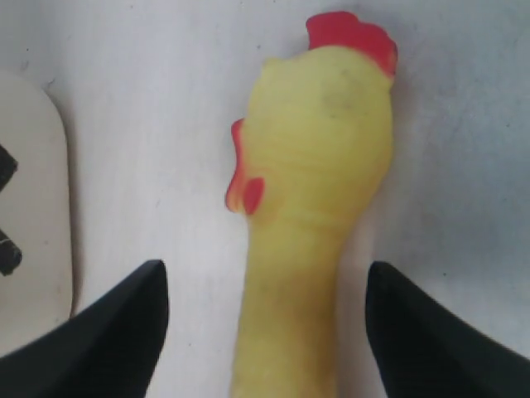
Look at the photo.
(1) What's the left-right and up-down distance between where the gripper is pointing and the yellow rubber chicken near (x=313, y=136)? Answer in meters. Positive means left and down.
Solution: (-0.011, -0.046)
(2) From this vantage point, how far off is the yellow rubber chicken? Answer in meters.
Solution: 0.104
